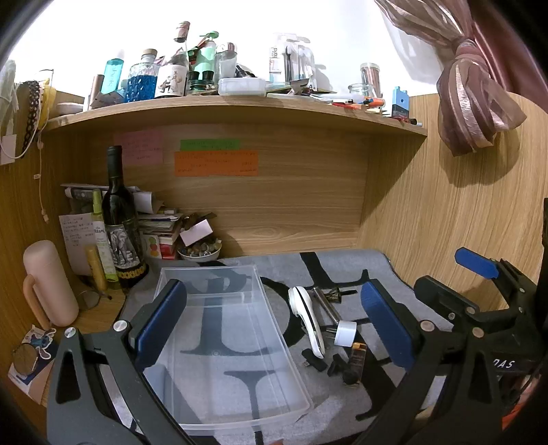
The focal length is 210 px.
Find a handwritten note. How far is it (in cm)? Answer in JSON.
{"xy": [223, 163], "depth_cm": 48.4}
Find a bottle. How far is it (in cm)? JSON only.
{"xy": [119, 206], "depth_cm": 29.1}
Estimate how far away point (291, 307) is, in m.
0.34
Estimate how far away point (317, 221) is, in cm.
58.9
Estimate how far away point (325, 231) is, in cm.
60.5
